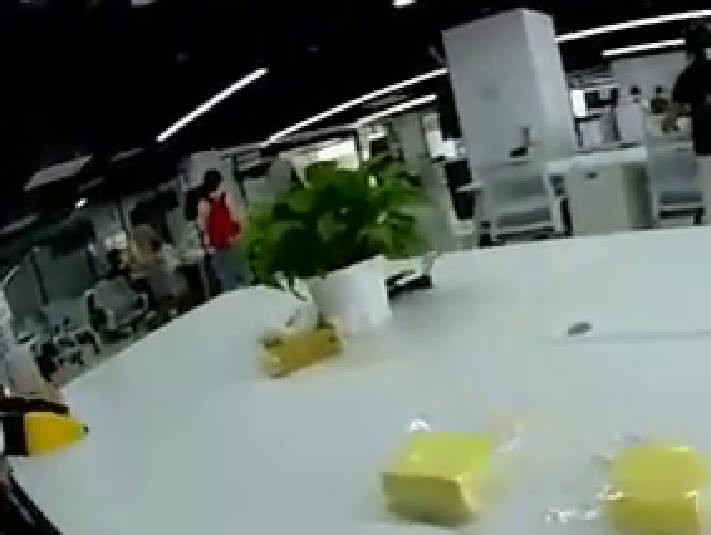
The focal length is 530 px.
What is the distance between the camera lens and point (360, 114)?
6322mm

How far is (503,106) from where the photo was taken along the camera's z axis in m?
5.73

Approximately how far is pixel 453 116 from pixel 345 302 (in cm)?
553.6

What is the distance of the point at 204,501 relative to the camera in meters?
0.58

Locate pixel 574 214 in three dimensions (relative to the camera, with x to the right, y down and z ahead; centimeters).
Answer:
(140.0, -36.9, 324.2)

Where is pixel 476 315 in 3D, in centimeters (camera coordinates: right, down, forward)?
(20.6, 8.1, 88.8)

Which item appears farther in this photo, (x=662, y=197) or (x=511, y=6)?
(x=511, y=6)

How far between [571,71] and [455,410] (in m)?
6.69

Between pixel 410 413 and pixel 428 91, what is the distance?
5.98 metres

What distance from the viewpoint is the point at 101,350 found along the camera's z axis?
5.50 m

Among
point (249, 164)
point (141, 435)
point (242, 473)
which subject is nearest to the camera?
point (242, 473)

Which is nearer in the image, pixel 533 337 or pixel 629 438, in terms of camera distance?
pixel 629 438

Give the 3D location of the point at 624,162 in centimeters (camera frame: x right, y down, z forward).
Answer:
(164.9, -71.9, 301.5)

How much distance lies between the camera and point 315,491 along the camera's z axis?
521mm

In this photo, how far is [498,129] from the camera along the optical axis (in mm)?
5780

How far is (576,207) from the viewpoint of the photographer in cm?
322.2

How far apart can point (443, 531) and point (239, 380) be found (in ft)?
2.16

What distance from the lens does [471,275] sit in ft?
3.83

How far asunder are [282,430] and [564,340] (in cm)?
40.4

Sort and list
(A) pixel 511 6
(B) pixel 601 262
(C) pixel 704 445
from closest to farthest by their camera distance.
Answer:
(C) pixel 704 445 → (B) pixel 601 262 → (A) pixel 511 6

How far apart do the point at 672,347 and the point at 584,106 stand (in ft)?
20.94

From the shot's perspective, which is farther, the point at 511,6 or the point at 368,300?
the point at 511,6

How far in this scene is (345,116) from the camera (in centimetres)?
636.3
